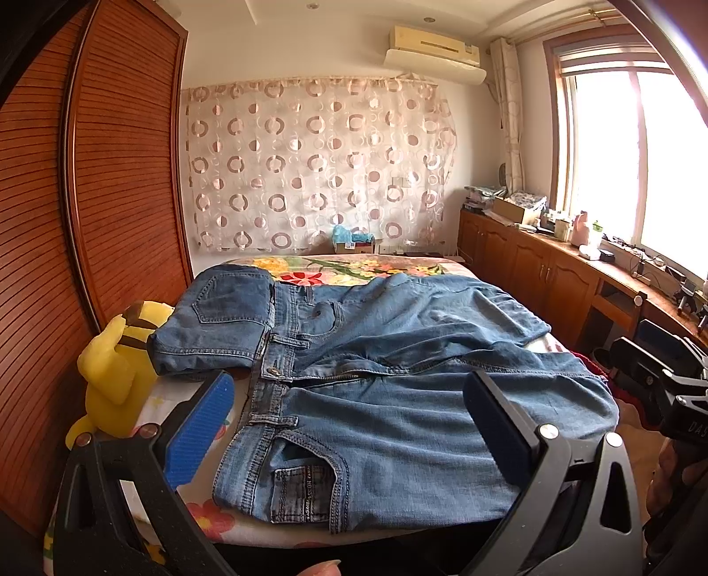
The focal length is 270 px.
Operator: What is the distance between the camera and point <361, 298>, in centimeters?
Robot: 49.9
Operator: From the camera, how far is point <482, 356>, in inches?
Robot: 13.3
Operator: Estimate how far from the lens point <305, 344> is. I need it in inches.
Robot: 14.5
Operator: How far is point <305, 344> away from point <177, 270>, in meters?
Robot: 1.064
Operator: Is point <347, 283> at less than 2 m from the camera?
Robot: Yep.
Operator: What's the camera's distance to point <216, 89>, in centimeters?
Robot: 146.7
